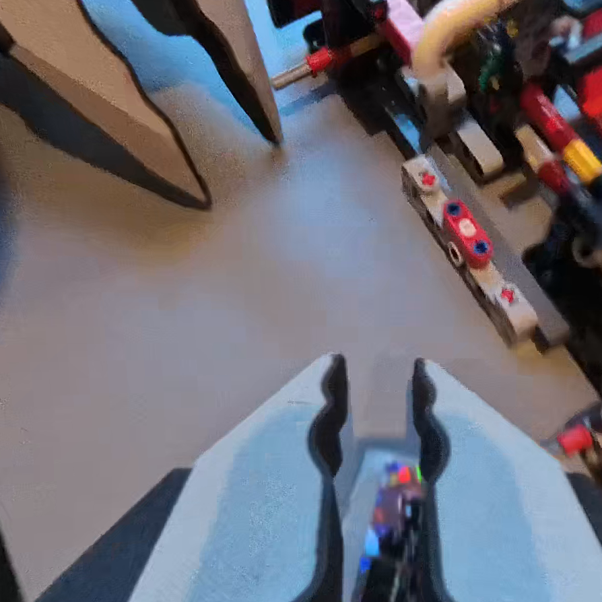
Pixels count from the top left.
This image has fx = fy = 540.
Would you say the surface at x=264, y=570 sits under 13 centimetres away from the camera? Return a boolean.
true

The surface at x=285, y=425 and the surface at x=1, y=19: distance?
14.1 centimetres

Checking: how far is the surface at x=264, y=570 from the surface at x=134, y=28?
25.6 centimetres

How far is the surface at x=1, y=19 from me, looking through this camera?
17.8 centimetres

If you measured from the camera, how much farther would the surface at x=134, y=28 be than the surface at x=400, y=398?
10.0 centimetres

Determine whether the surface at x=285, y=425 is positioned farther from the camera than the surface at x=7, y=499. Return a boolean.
false

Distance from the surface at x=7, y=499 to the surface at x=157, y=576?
13.8 centimetres

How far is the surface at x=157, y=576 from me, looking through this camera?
7.2 centimetres

